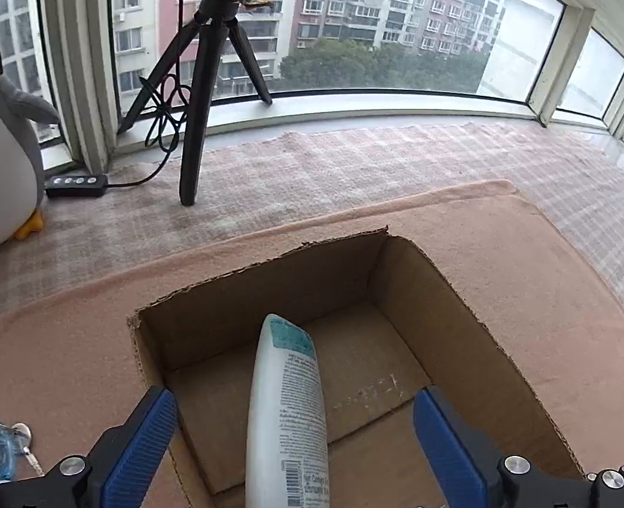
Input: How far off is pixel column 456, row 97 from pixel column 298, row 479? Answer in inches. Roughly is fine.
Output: 26
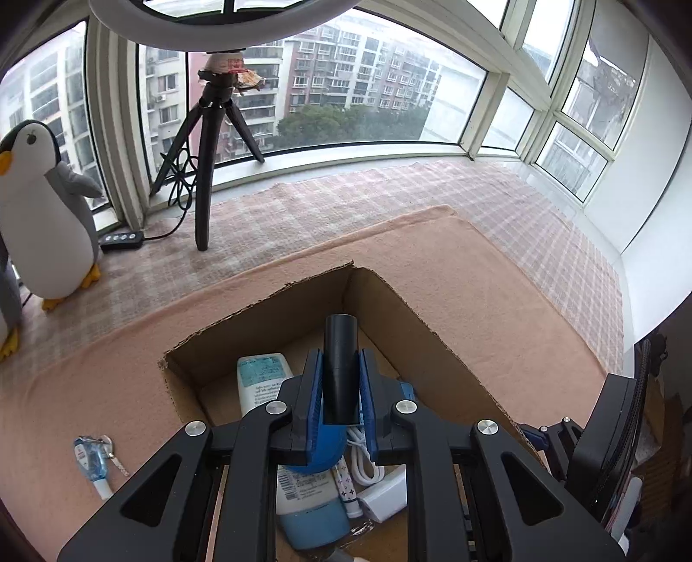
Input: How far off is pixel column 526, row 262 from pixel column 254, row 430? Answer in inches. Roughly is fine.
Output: 19
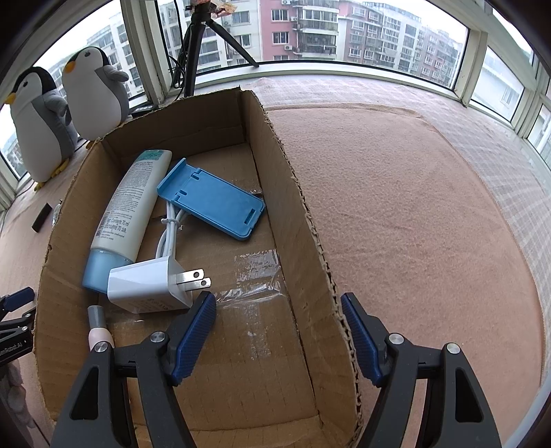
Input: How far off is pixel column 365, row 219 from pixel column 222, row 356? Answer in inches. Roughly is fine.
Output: 6
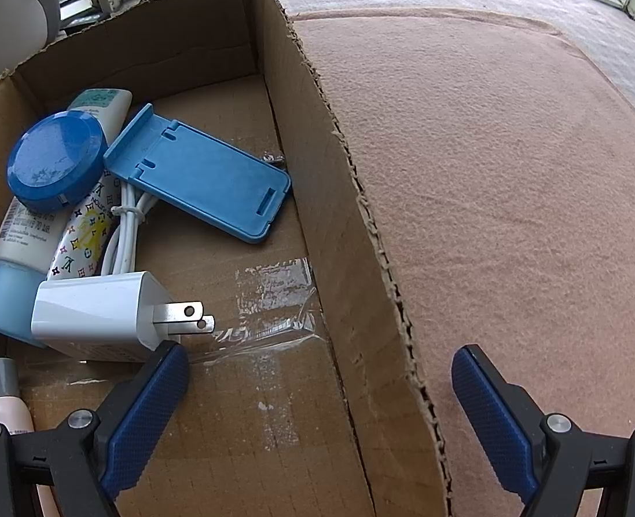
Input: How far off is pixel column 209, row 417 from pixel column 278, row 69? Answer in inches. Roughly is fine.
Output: 6
